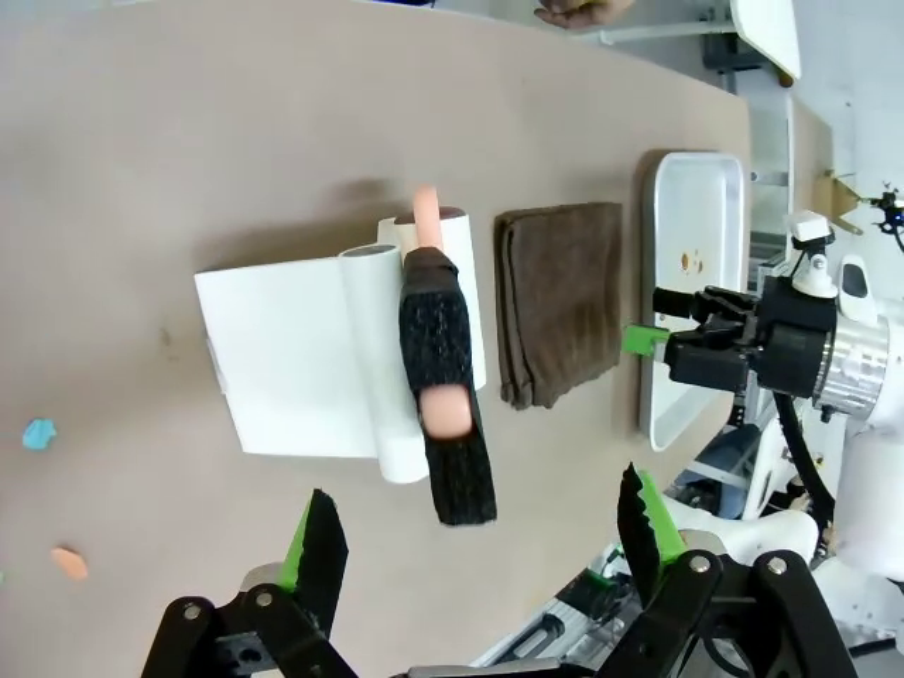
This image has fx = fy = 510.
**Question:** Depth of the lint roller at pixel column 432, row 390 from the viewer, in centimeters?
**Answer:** About 15.2cm.

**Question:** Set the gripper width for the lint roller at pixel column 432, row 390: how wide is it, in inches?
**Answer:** Looks like 0.8in.

